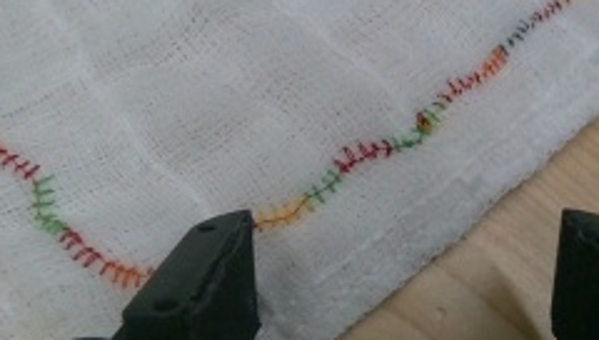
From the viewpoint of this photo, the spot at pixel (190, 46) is 13.6 centimeters away.
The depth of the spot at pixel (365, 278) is 11.1 centimeters.
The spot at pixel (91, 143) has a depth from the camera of 12.5 centimeters.
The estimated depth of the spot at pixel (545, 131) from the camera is 12.5 centimeters.
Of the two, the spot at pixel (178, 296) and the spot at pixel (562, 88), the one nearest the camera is the spot at pixel (178, 296).
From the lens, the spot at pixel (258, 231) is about 11.6 centimeters away.
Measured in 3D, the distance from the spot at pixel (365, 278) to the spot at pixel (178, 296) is 5.3 centimeters.
